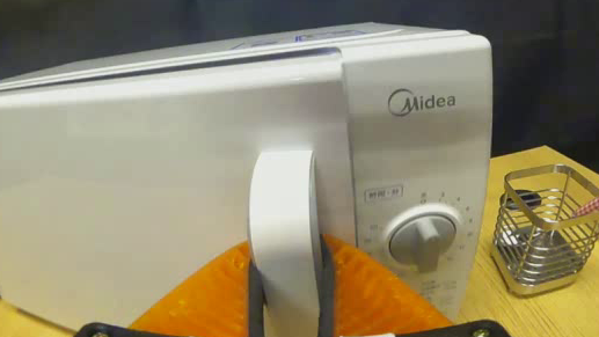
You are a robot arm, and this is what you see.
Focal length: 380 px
The distance from the camera to point <41, 225> comes out to eighteen centimetres.
Measured in 3D, the distance from the single microwave near <233, 169> to point <430, 139> is nine centimetres.
Point <57, 202> lies at roughly seventeen centimetres from the camera.
Comparing point <39, 277> with point <539, 107>, the nearer to the camera is point <39, 277>.
The single microwave near <233, 169> appears at a camera distance of fifteen centimetres.
